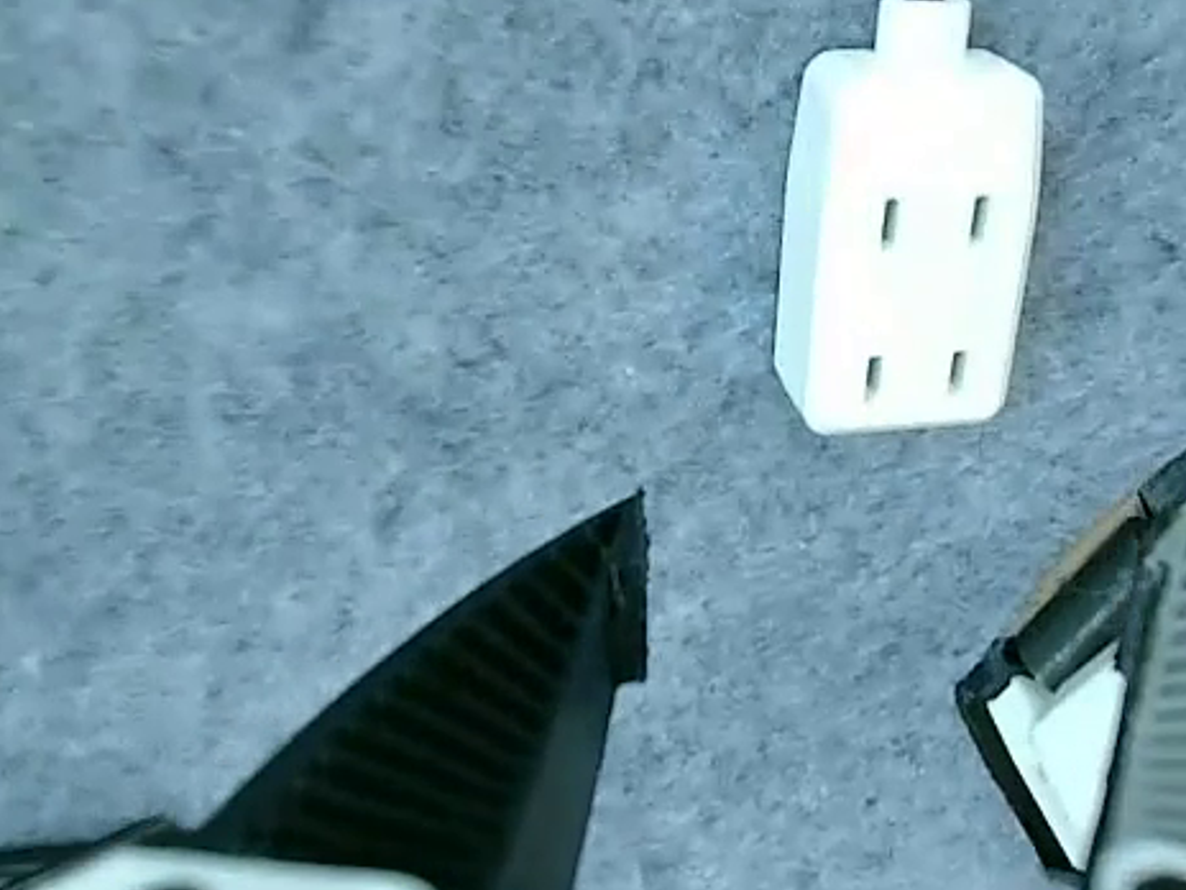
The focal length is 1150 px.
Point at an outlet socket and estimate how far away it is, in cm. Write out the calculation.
Position in the image: (908, 239)
Endpoints: (892, 429), (928, 0)
Size in pixels = √((928 − 892)² + (429 − 0)²) = 431 px
True size ≈ 5.6 cm
Distance from the camera = focal length × true size / size in pixels = 1150 × 5.6 / 431 = 14.9 cm
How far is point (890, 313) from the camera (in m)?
0.150
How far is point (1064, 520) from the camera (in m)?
0.205
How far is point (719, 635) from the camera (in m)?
0.207
